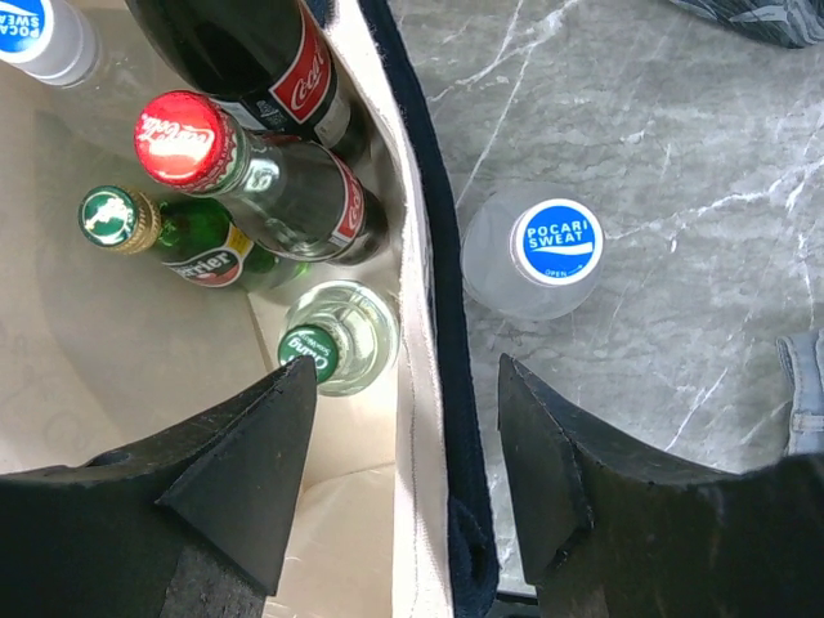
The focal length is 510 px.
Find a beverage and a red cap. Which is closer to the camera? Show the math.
Beverage: at (341, 325), depth ≈ 24.0 cm
Red cap: at (184, 134), depth ≈ 13.9 cm
Comparison: 13.9 < 24.0
Closer: red cap
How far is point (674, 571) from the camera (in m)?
0.05
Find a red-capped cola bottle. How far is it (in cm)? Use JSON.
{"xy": [255, 54], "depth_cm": 19.7}
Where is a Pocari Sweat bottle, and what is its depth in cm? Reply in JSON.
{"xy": [533, 241], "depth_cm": 17.3}
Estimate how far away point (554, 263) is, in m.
0.17
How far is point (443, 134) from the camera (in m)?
0.38
